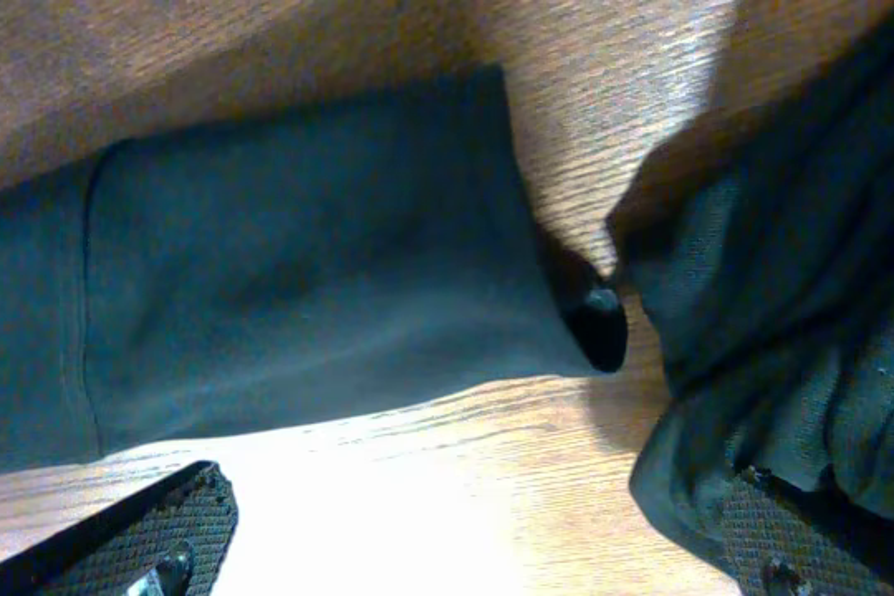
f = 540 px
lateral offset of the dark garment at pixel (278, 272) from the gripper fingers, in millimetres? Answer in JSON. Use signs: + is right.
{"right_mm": -50}
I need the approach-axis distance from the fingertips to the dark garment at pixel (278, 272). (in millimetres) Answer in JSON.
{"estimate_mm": 53}
